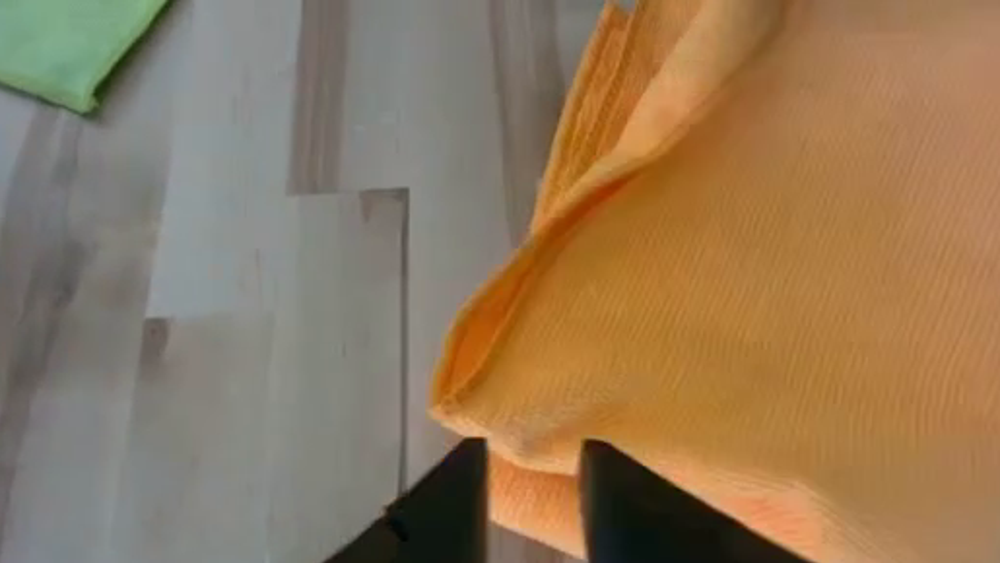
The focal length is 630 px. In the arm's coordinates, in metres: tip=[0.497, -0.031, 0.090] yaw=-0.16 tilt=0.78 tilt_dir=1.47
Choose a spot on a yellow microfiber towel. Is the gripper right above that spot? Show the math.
Yellow microfiber towel: pixel (767, 309)
Going straight down, the gripper lands at: (531, 525)
Offset right in the picture ≈ 0.067 m
Offset up in the picture ≈ 0.054 m
Picture right, in the arm's axes = (cos(yaw), sin(yaw)) = (cos(-0.16), sin(-0.16)) = (0.987, -0.159)
Picture up, in the arm's axes = (-sin(yaw), cos(yaw)) = (0.159, 0.987)
Move = offset right × picture right + offset up × picture up = 0.067 × (0.987, -0.159) + 0.054 × (0.159, 0.987) = (0.075, 0.043) m
Goal = tip + move = (0.497, -0.031) + (0.075, 0.043) = (0.572, 0.012) m
Distance to move = √(0.075² + 0.043²) = 0.086 m
Lined up (within 0.02 m)? 0.086 ≥ 0.02, so no
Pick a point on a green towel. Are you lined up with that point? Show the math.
Green towel: pixel (47, 47)
Going straight down, the gripper lands at: (531, 525)
Offset right in the picture ≈ -0.181 m
Offset up in the picture ≈ 0.180 m
Picture right, in the arm's axes = (cos(yaw), sin(yaw)) = (cos(-0.16), sin(-0.16)) = (0.987, -0.159)
Picture up, in the arm's axes = (-sin(yaw), cos(yaw)) = (0.159, 0.987)
Move = offset right × picture right + offset up × picture up = -0.181 × (0.987, -0.159) + 0.180 × (0.159, 0.987) = (-0.150, 0.206) m
Goal = tip + move = (0.497, -0.031) + (-0.150, 0.206) = (0.347, 0.175) m
Distance to move = √((-0.150)² + 0.206²) = 0.255 m
Lined up (within 0.02 m)? 0.255 ≥ 0.02, so no
